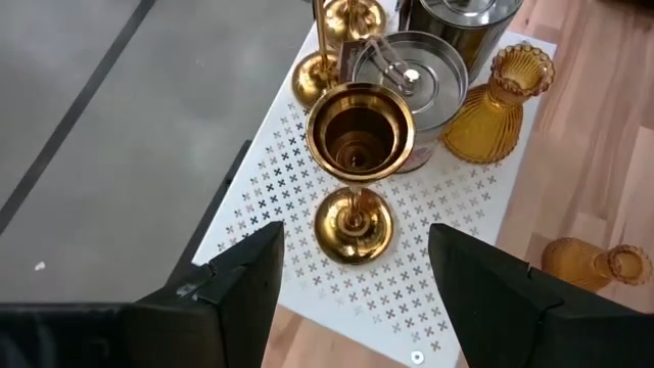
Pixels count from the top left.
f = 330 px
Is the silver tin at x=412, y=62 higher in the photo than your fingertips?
Yes.

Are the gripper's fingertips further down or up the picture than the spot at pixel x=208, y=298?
In the picture, the gripper's fingertips appear further up.

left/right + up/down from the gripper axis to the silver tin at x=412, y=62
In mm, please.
You'd move 46 millimetres right and 58 millimetres up.

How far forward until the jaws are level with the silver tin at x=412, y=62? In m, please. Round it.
The silver tin at x=412, y=62: 0.15 metres.

